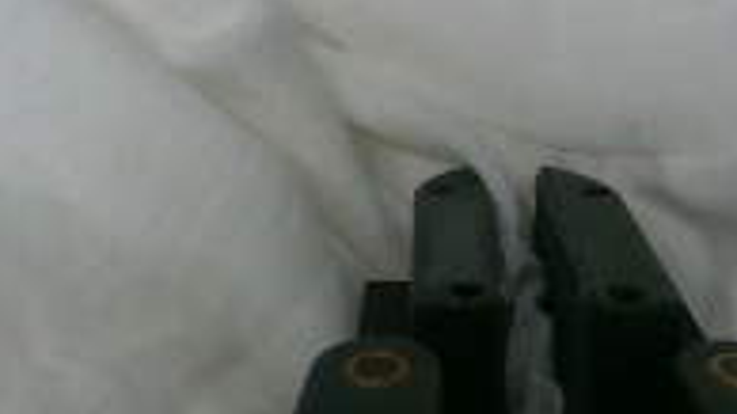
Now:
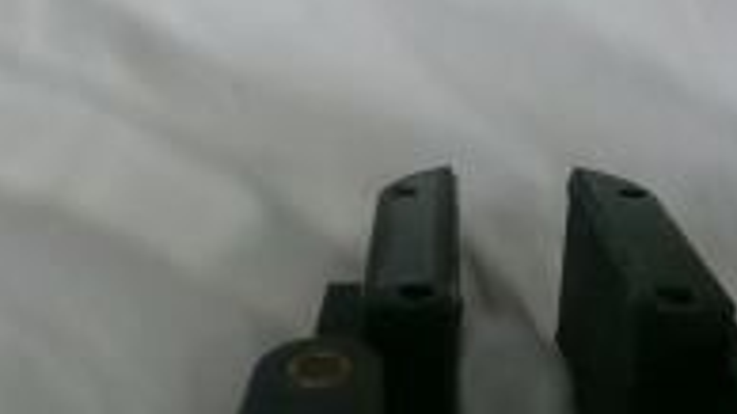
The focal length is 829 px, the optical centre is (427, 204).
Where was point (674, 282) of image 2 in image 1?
on the gripper
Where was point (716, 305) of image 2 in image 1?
on the gripper
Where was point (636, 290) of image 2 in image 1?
on the gripper
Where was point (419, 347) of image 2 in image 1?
on the gripper
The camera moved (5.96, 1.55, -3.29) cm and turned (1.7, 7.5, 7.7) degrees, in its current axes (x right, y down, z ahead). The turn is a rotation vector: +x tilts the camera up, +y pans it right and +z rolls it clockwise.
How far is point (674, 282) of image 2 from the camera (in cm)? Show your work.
Same point in image 1: it moves with the camera, so can't triangulate
Estimated depth ≈ 8.2 cm
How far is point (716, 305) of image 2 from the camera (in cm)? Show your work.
Same point in image 1: it moves with the camera, so can't triangulate
Estimated depth ≈ 7.8 cm
